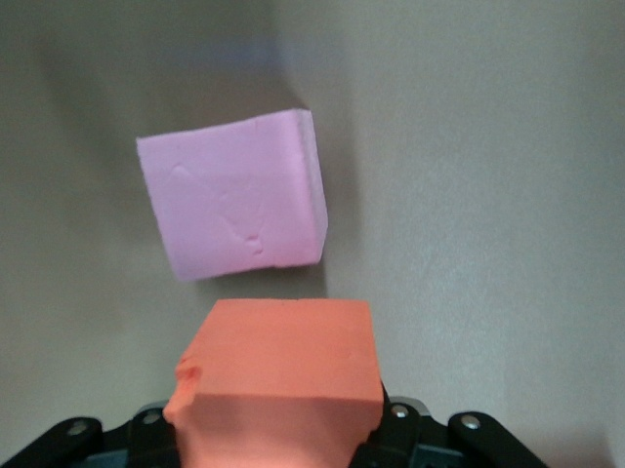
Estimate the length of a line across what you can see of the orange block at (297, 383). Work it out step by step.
True span ≈ 6.1 cm
Edges: (178, 383), (380, 383)
Apparent span = 380 − 178 = 202 px
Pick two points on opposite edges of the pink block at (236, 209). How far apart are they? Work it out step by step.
True span ≈ 5.8 cm
Edges: (223, 125), (246, 269)
Apparent span = √((246 − 223)² + (269 − 125)²) = 146 px
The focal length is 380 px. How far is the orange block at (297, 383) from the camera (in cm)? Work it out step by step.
Distance from the camera = focal length × true span ÷ apparent span = 380 × 6.1 ÷ 202 = 11.5 cm
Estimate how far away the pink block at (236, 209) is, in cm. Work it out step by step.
Distance from the camera = focal length × true span ÷ apparent span = 380 × 5.8 ÷ 146 = 15.1 cm
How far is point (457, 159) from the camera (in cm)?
19.6
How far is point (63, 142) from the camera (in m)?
0.21
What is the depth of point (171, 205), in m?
0.15
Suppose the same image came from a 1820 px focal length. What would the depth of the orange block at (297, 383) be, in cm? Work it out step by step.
Distance from the camera = focal length × true span ÷ apparent span = 1820 × 6.1 ÷ 202 = 55.0 cm
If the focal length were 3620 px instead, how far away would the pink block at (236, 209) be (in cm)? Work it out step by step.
Distance from the camera = focal length × true span ÷ apparent span = 3620 × 5.8 ÷ 146 = 143.8 cm
